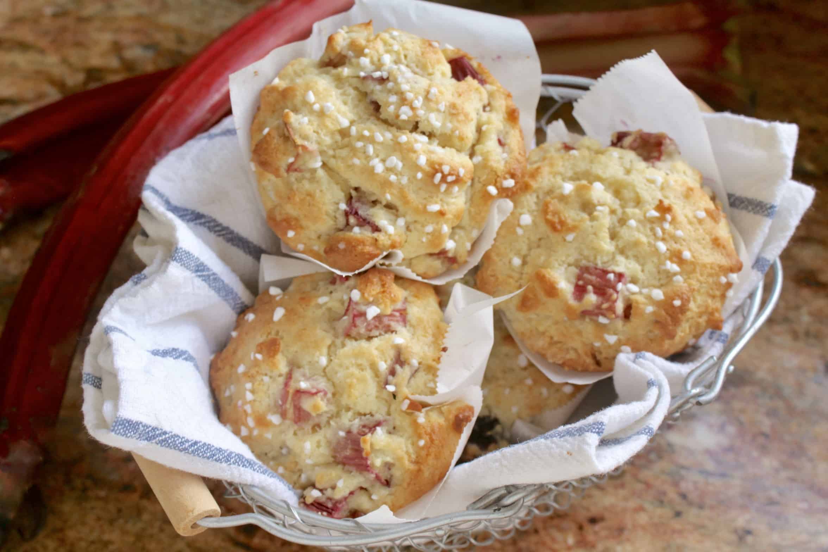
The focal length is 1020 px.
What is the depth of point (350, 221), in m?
0.318
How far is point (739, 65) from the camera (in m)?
0.459
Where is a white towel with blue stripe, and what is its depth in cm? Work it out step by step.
Pixel: (222, 283)
Endpoints: (88, 347), (758, 278)
Size in the image = sqrt((758 - 88)^2 + (347 - 278)^2) = 674 px
True size: about 21.2 cm
Distance from the camera = focal length * true size / size in the image = 1020 * 21.2 / 674 = 32.1 cm
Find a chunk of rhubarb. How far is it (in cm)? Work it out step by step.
Pixel: (646, 144)
Endpoints: (612, 138), (678, 151)
Size in the image = sqrt((678 - 612)^2 + (151 - 138)^2) = 67 px
True size: about 2.3 cm
Distance from the camera = focal length * true size / size in the image = 1020 * 2.3 / 67 = 35.0 cm
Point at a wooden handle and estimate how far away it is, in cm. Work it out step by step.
Pixel: (180, 496)
Endpoints: (132, 453), (205, 527)
Size in the image = sqrt((205 - 132)^2 + (527 - 453)^2) = 104 px
True size: about 3.0 cm
Distance from the camera = focal length * true size / size in the image = 1020 * 3.0 / 104 = 29.4 cm
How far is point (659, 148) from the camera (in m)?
0.342
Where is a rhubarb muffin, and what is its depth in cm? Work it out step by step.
Pixel: (384, 151)
Endpoints: (252, 156), (523, 146)
Size in the image = sqrt((523 - 252)^2 + (156 - 146)^2) = 271 px
True size: about 8.5 cm
Distance from the camera = focal length * true size / size in the image = 1020 * 8.5 / 271 = 32.0 cm
